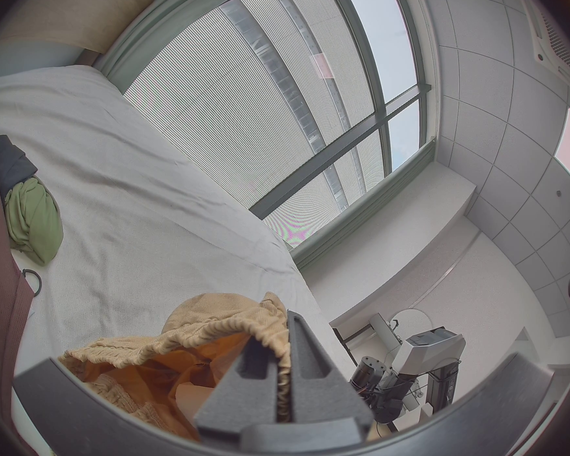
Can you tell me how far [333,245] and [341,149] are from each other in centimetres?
121.6

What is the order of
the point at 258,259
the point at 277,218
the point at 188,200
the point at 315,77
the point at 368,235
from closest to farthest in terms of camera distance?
the point at 188,200
the point at 258,259
the point at 315,77
the point at 277,218
the point at 368,235

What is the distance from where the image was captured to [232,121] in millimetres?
1007

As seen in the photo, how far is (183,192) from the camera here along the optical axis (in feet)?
1.948

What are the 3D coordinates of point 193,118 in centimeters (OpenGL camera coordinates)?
(-58.2, 70.4, -87.5)

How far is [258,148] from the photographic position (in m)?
1.231

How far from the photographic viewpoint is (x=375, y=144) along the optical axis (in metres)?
1.624

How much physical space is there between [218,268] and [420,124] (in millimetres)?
2891

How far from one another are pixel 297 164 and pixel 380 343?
8.672ft

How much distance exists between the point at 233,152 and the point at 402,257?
210.5 cm

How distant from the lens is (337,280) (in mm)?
2025

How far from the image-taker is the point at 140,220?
32.4 cm

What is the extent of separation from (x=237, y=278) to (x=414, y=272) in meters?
2.766

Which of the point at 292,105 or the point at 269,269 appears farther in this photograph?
the point at 292,105

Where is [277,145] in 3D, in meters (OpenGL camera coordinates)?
(-0.059, 0.666, -1.280)

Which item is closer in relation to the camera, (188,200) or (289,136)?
(188,200)

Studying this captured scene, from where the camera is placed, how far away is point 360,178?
1.825m

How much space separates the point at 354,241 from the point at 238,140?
5.994ft

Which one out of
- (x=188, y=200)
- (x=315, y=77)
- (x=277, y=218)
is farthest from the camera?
(x=277, y=218)

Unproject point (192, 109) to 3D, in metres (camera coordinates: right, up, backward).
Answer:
(-0.578, 0.745, -0.834)

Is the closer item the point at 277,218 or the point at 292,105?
the point at 292,105

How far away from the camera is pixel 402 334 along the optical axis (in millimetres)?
1957

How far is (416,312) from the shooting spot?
1997 millimetres
